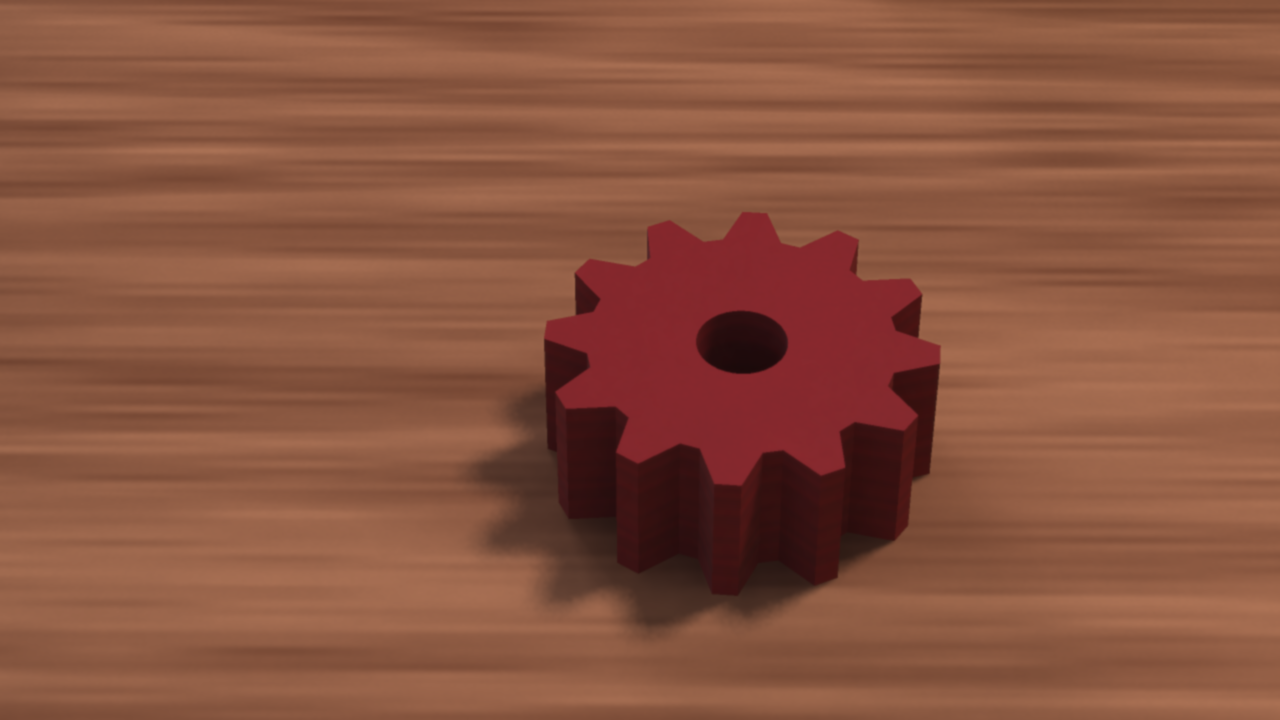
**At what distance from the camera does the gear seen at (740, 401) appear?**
The gear seen at (740, 401) sits about 397 millimetres away.

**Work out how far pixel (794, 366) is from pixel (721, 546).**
I get 27 millimetres.

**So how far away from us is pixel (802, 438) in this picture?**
Roughly 392 millimetres.

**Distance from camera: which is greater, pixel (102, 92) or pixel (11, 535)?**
Pixel (102, 92).

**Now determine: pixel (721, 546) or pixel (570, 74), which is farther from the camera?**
I'd go with pixel (570, 74).

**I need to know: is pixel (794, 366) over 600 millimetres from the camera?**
No.

